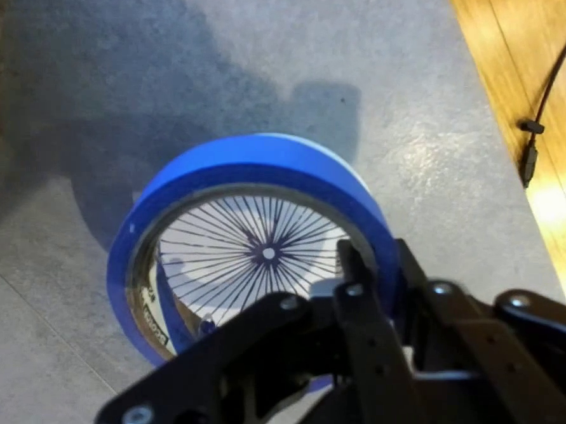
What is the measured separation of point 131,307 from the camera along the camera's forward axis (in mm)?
160

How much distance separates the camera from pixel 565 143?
955 mm

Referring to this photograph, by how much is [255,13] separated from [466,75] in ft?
0.288

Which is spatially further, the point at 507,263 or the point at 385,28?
the point at 507,263

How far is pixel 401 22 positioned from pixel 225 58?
0.227ft

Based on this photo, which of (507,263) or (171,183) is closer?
(171,183)

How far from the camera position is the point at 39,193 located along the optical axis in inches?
7.72

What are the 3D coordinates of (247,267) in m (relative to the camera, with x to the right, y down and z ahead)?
(-0.016, 0.025, 0.207)

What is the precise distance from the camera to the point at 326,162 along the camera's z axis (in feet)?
0.486

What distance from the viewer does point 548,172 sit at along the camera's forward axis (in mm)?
982

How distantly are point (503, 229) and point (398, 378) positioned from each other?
15.5cm

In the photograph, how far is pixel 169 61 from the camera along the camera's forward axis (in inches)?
7.08

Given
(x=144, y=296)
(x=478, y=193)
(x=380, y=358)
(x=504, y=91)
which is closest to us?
(x=380, y=358)

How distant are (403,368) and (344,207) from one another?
0.195ft

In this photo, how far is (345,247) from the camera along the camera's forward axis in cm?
16.0

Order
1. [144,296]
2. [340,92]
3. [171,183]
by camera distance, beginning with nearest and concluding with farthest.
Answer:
[171,183], [144,296], [340,92]

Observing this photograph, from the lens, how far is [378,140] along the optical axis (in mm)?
196

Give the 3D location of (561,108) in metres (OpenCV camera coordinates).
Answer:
(0.554, -0.206, 0.925)

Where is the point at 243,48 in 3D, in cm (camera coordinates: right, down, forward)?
(-1.5, -6.3, 18.0)

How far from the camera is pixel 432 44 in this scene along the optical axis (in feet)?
0.601

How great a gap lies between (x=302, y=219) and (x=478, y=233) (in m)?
0.085

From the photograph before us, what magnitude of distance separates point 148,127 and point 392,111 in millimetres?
99
